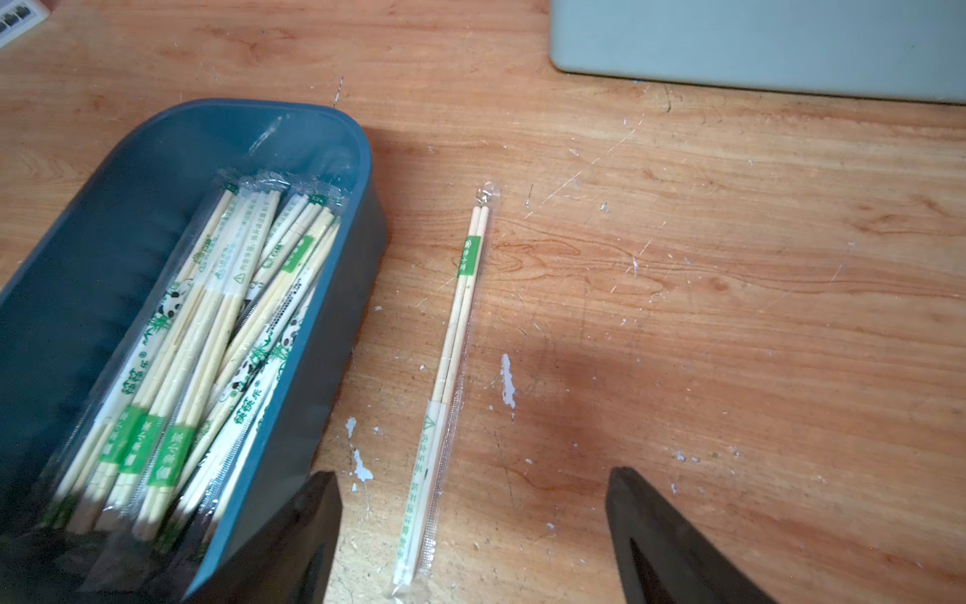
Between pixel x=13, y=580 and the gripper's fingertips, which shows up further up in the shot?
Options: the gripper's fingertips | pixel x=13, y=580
the gripper's fingertips
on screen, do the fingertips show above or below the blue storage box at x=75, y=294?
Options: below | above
below
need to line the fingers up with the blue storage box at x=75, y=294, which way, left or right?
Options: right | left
left
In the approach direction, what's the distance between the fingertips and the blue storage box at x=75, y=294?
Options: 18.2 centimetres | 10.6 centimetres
10.6 centimetres
